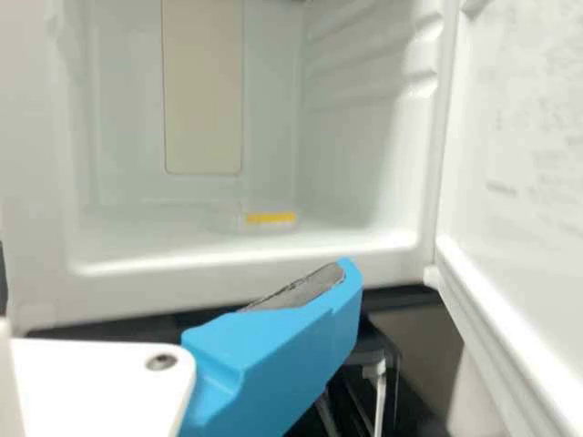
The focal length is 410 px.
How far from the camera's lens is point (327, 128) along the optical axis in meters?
0.479

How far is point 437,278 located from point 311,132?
9.94 inches

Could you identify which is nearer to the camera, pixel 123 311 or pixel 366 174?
pixel 123 311

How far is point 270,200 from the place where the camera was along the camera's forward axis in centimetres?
54.6

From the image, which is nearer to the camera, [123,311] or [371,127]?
[123,311]

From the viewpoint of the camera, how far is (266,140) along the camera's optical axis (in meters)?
0.536

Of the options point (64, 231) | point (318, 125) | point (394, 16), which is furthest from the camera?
point (318, 125)

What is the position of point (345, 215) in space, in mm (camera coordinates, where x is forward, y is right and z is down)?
(443, 59, -3)

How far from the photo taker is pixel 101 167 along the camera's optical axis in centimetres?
47.6

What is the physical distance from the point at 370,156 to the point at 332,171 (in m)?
0.075

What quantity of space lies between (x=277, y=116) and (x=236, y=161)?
8.1 cm

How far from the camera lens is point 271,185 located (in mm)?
549

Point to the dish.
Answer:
[271, 219]

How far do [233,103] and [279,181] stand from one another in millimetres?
116

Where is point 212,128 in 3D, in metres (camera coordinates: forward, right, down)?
(0.510, -0.097, -0.110)

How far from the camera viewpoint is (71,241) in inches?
9.87

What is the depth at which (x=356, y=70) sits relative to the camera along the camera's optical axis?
419 mm

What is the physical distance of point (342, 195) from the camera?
452 millimetres
